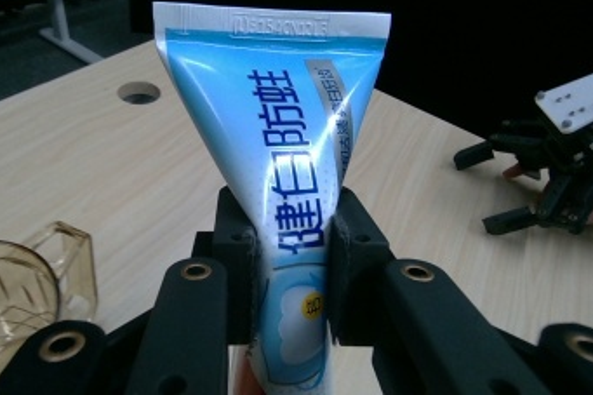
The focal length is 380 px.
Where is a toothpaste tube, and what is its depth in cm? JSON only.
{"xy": [272, 68], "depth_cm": 9.2}
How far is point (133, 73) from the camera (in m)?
0.47
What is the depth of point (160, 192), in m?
0.34
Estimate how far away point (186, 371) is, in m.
0.05
